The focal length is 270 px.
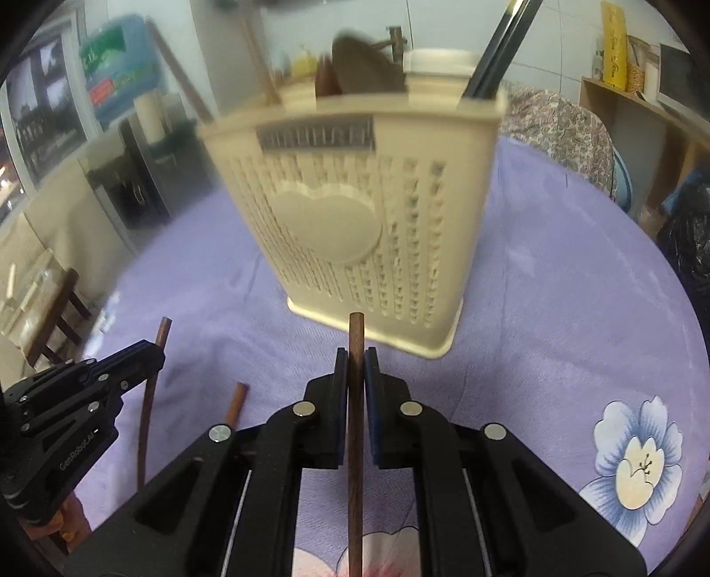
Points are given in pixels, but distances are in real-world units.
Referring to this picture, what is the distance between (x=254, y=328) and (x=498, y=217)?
259 millimetres

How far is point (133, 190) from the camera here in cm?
65.5

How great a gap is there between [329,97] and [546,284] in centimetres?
21.5

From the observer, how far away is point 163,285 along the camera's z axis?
0.872 feet

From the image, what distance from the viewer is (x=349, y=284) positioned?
152 millimetres

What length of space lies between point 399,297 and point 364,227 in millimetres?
48

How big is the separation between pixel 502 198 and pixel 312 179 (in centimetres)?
26.1

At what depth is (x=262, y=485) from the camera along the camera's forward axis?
0.146 feet

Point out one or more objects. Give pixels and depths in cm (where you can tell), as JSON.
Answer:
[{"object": "chair", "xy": [58, 310]}, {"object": "holder", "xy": [355, 213], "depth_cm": 10.7}]

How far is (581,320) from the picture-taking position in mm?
163

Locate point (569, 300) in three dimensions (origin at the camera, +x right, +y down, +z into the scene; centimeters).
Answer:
(18.0, 1.1, 17.7)

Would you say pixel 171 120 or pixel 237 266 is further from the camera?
pixel 171 120

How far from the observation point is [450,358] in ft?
0.56

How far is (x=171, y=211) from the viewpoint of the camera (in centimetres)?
74.7

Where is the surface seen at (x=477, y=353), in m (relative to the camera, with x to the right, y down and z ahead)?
(0.083, 0.045, 0.168)

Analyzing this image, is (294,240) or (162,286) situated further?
(162,286)

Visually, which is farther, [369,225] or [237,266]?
[237,266]

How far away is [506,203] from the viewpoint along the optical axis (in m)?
0.27
